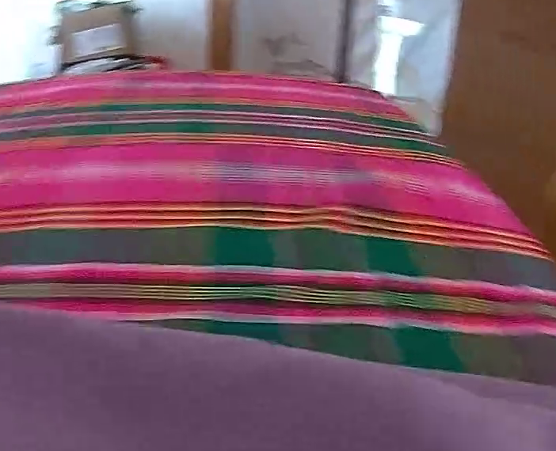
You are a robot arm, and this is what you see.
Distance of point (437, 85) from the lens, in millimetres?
Estimated at 1773 millimetres.
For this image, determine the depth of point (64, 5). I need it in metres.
It's about 1.266 metres away.
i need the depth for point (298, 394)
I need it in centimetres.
13.8 centimetres or so.
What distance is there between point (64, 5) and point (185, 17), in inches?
Around 14.0 inches.
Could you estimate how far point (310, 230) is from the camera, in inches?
Looks like 10.4 inches.
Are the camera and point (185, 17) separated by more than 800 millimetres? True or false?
True.
